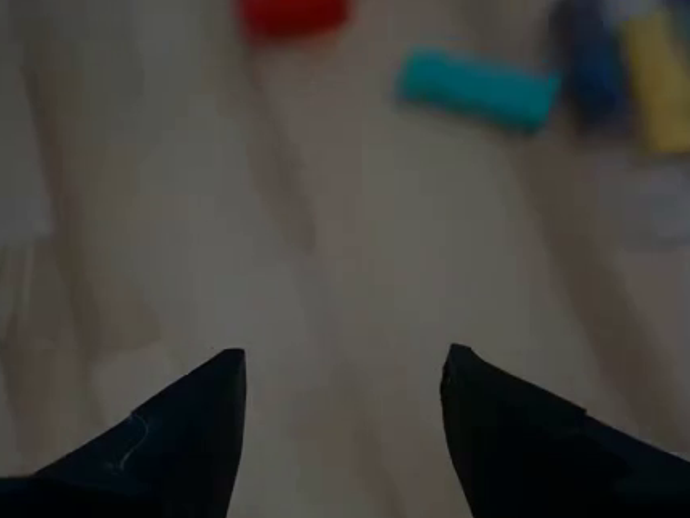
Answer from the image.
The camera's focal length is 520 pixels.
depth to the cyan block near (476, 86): 27 cm
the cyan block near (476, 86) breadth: 3 cm
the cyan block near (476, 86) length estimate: 8 cm
